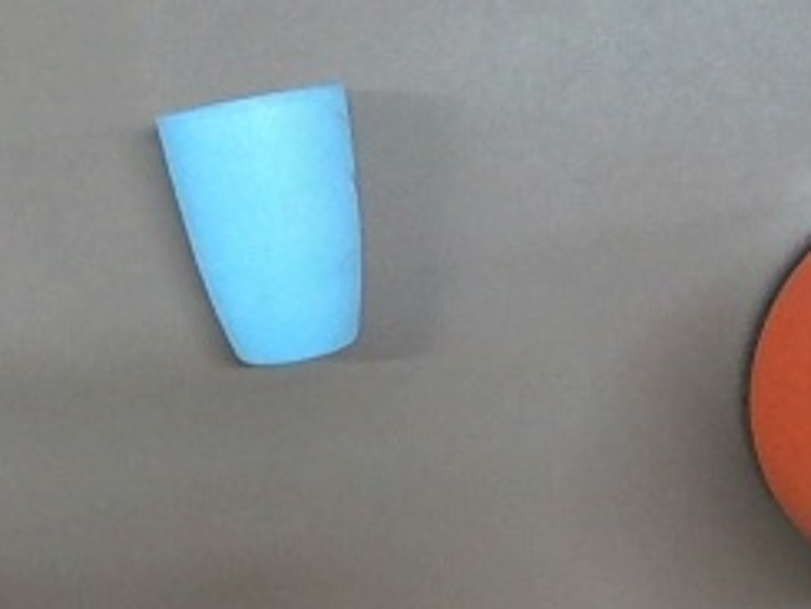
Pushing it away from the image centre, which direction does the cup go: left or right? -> left
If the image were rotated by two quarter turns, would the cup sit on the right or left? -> right
